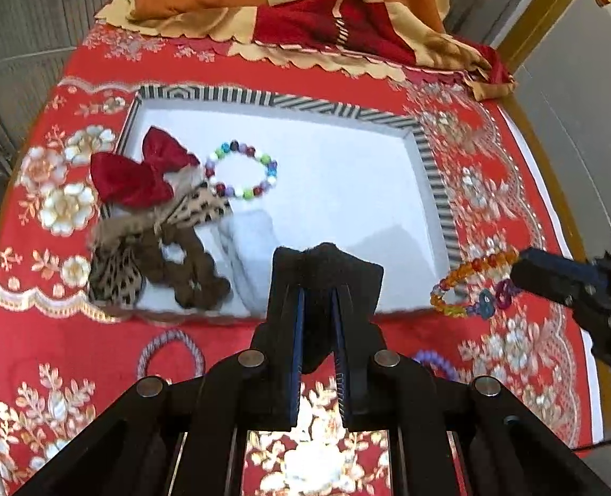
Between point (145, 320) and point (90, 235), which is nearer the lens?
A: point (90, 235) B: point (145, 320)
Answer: A
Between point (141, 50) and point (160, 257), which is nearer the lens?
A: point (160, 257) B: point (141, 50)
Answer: A
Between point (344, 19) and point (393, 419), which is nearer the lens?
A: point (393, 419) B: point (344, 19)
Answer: A
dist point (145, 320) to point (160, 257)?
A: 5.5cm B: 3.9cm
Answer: A
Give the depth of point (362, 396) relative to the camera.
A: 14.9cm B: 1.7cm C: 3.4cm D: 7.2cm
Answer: D
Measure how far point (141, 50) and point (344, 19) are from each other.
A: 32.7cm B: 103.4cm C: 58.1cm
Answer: A
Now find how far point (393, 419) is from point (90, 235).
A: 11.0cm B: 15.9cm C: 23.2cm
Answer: C
